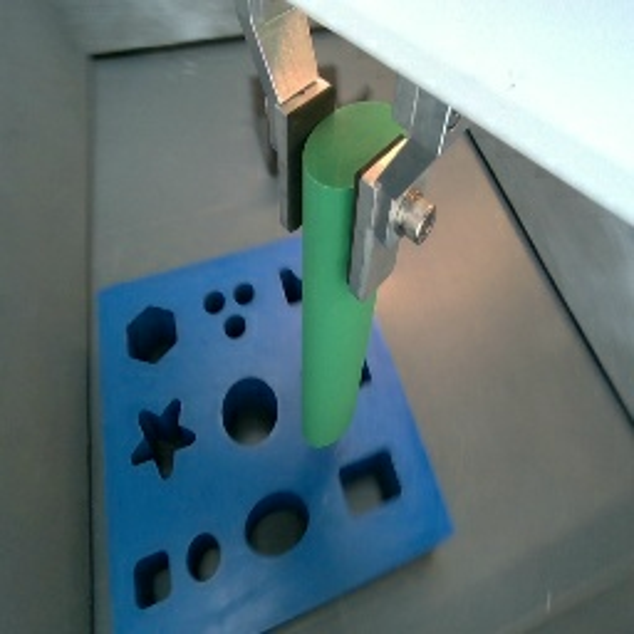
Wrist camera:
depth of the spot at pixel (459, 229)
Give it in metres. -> 0.465m
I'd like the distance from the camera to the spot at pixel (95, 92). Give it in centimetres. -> 51.7cm
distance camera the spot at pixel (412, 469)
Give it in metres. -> 0.291m
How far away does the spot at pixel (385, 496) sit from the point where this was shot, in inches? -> 12.9in
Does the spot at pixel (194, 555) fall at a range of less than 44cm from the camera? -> Yes
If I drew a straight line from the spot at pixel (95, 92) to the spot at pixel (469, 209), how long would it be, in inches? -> 19.9in
